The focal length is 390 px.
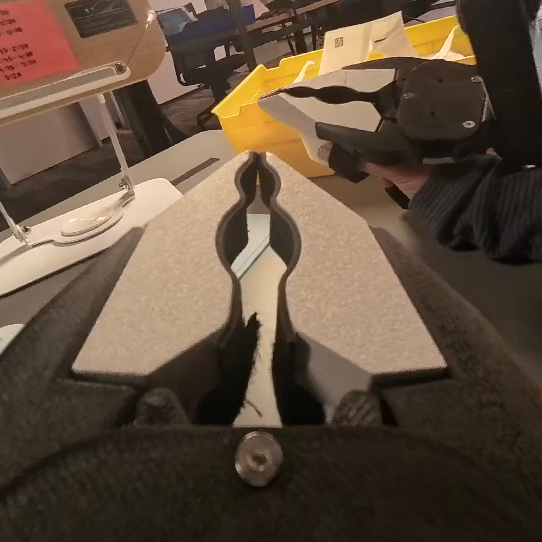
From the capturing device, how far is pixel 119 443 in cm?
5.7

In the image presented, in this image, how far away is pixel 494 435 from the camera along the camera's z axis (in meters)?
0.063

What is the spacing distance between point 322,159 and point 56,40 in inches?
12.80

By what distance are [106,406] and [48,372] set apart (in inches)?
0.49

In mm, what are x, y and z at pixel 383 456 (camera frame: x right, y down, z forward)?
(15, 23, 57)

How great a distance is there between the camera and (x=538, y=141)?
0.694 ft

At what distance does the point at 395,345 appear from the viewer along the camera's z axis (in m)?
0.073

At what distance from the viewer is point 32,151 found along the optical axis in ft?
11.445

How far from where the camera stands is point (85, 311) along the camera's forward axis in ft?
0.252

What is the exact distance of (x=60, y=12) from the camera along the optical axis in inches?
14.50

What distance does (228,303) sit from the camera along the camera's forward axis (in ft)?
0.259

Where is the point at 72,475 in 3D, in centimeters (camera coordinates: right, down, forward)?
(-2.5, 2.4, 5.4)

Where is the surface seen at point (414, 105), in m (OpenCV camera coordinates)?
(0.092, -0.108, 0.233)

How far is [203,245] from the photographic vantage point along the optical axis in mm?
91

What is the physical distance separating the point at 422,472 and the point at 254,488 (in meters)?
0.021
